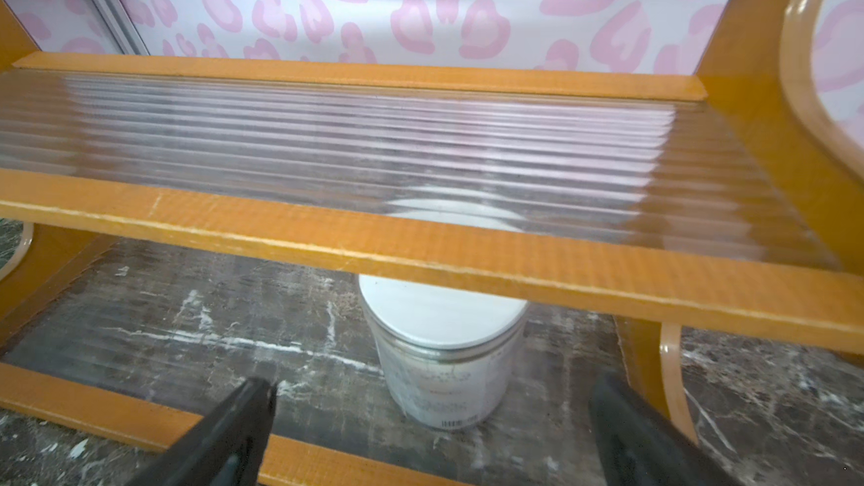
claw tip to the labelled plain jar near (x=448, y=335) distance: 41 millimeters
